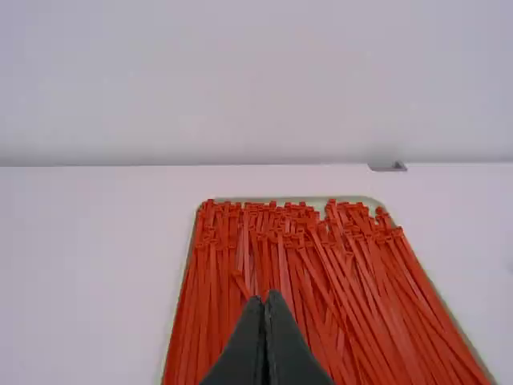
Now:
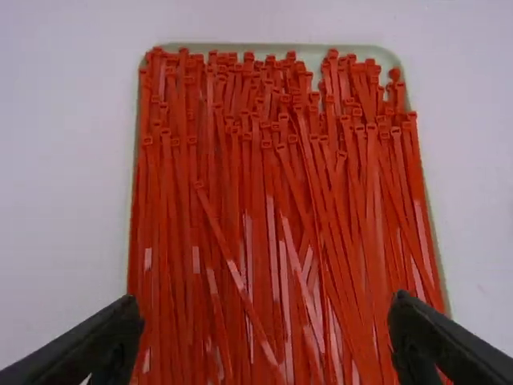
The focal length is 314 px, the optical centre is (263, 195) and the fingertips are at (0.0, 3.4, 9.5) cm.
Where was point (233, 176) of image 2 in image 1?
[264, 267]
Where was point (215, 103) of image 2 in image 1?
[249, 225]
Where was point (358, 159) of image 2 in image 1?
[363, 257]
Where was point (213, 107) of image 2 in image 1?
[248, 229]
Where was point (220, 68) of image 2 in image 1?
[253, 209]
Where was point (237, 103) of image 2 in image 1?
[265, 227]
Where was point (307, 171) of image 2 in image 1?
[323, 264]
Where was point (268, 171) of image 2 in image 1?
[292, 263]
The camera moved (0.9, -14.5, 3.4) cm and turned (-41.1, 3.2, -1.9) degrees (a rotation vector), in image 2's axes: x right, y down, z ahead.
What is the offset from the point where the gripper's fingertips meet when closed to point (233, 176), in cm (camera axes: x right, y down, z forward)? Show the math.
Same point in image 1: (264, 267)
Lens distortion: small
Without the rotation = (264, 267) rotated by (41.1, -3.2, 1.9) degrees = (246, 26)
Disparity in y = 26 − 176 = -150 px
Pixels from centre = 26 − 195 = -169 px
Depth = (focal length × move down − pixels from centre × move ahead) ÷ disparity = (314 × (-14.5) − (-169) × 3.4) ÷ (-150) = (-4553 − (-574.6)) ÷ (-150) = -3978.4 ÷ (-150) = 26.5 cm
Right of the camera = (x − centre x) × depth ÷ focal length = (233 − 263) × 26.5 ÷ 314 = -2.5 cm
Down from the camera = (y − centre y) × depth ÷ focal length = (176 − 195) × 26.5 ÷ 314 = -1.6 cm
Offset = (right, down, depth) − fingertips = (-2.5, -1.6, 26.5) − (0.0, 3.4, 9.5) = (-2.5, -5.0, 17.0) cm
If I closed now, would that point be between the fingertips? no
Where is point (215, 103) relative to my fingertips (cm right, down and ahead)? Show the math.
Same point in image 1: (249, 225)
Lens distortion: small
Without the rotation = (249, 225) rotated by (41.1, -3.2, 1.9) degrees = (229, -32)
Disparity in y = -32 − 103 = -135 px
Pixels from centre = -32 − 195 = -227 px
Depth = (focal length × move down − pixels from centre × move ahead) ÷ disparity = (314 × (-14.5) − (-227) × 3.4) ÷ (-135) = (-4553 − (-771.8)) ÷ (-135) = -3781.2 ÷ (-135) = 28.0 cm
Right of the camera = (x − centre x) × depth ÷ focal length = (215 − 263) × 28.0 ÷ 314 = -4.3 cm
Down from the camera = (y − centre y) × depth ÷ focal length = (103 − 195) × 28.0 ÷ 314 = -8.2 cm
Offset = (right, down, depth) − fingertips = (-4.3, -8.2, 28.0) − (0.0, 3.4, 9.5) = (-4.3, -11.6, 18.5) cm
If I closed now, would that point be between the fingertips? no
